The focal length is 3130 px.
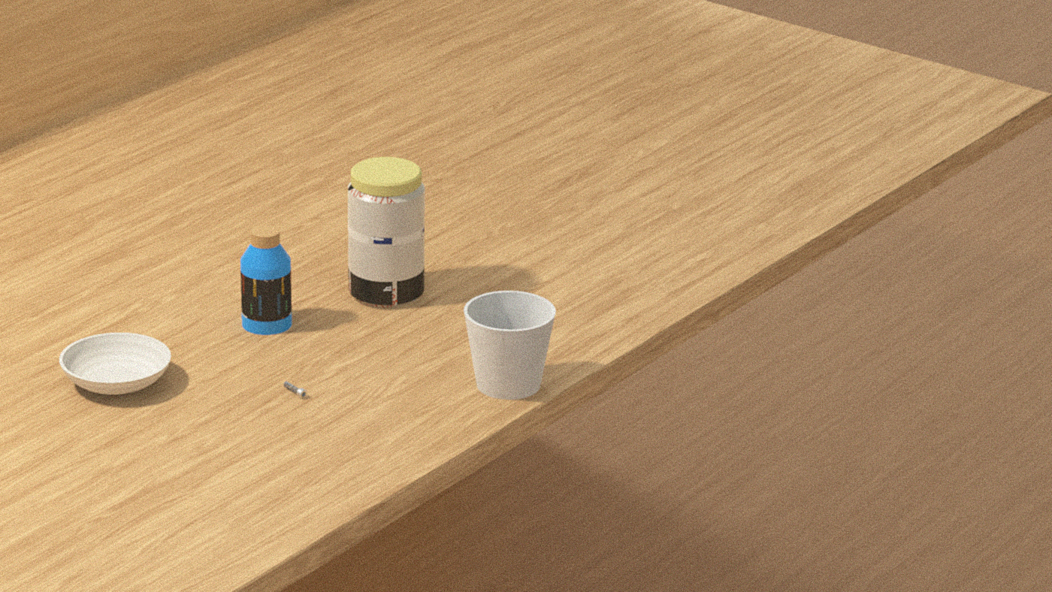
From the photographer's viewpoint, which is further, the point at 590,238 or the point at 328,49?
the point at 328,49

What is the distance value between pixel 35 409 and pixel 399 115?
832mm

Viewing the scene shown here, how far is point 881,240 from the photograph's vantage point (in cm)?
520.5

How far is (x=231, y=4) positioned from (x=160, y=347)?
87.6 centimetres

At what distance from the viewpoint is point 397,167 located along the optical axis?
3.243 m

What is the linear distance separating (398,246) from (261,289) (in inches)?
6.03

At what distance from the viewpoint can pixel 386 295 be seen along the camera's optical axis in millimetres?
3253

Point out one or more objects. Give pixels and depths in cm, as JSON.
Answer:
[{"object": "bottle", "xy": [266, 283], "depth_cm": 317.9}, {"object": "bowl", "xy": [115, 362], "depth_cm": 313.1}]

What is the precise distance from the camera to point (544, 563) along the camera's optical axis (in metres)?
4.238

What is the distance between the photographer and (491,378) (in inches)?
121.10

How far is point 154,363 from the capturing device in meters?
3.118

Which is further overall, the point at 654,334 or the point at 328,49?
the point at 328,49

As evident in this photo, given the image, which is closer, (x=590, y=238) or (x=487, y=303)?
(x=487, y=303)

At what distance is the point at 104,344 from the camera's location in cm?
313.6

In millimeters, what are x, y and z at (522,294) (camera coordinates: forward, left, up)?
(3115, 3, 1)

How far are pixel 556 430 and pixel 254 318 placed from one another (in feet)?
4.689

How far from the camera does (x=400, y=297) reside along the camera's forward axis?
3259mm

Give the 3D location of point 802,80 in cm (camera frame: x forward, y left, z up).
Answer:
(386.3, -34.2, 26.6)
